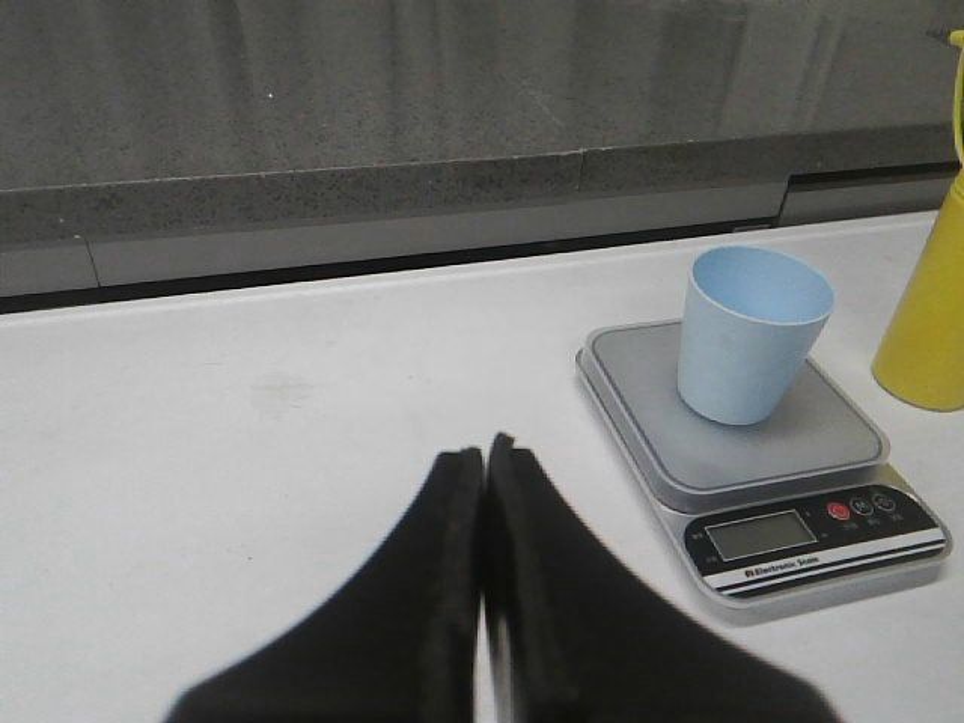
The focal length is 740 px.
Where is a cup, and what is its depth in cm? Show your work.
Pixel: (720, 377)
Endpoints: (699, 413), (779, 252)
Apparent size = √((779 − 699)² + (413 − 252)²) = 180 px
Actual size ≈ 10.1 cm
Depth = focal length × actual size ÷ apparent size = 740 × 10.1 ÷ 180 = 41.5 cm
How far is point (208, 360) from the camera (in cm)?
49.9
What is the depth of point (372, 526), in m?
0.399
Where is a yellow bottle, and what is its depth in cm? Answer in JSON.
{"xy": [919, 365], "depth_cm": 48.9}
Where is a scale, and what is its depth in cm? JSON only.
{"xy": [777, 508], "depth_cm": 39.9}
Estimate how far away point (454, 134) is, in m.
0.581
